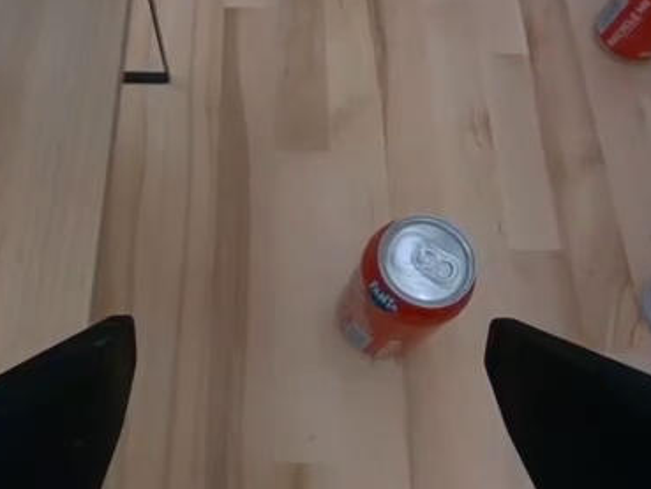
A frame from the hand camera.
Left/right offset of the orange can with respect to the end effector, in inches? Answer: right 2.6
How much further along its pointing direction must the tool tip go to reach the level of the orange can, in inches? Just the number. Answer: 7.4
